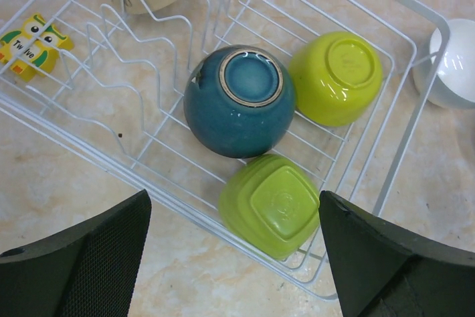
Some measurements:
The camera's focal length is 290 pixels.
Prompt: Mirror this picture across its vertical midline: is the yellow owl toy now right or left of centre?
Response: Right.

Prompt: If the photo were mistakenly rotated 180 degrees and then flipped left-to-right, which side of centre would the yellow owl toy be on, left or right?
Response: Left.

